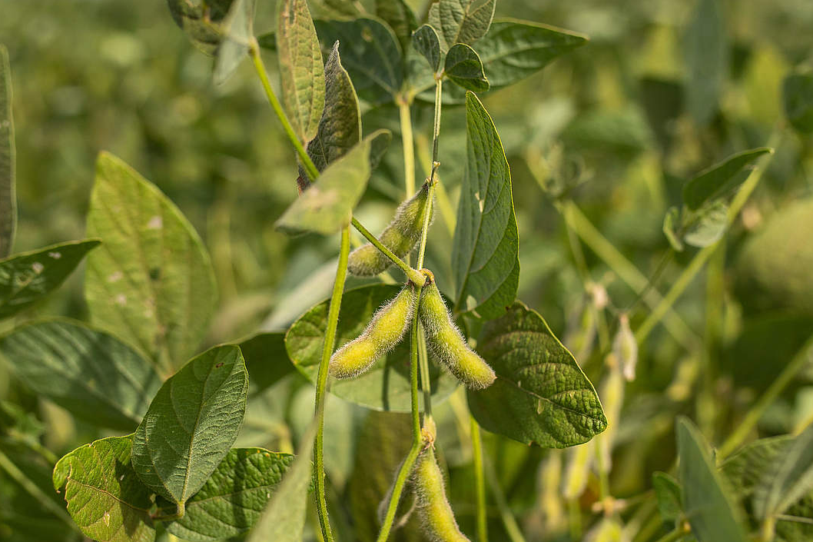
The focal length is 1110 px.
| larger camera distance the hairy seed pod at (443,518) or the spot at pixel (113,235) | the spot at pixel (113,235) |
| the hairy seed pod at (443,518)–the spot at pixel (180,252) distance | 7.0 in |
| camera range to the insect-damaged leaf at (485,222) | 14.6 in |
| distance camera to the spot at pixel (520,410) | 14.9 in |
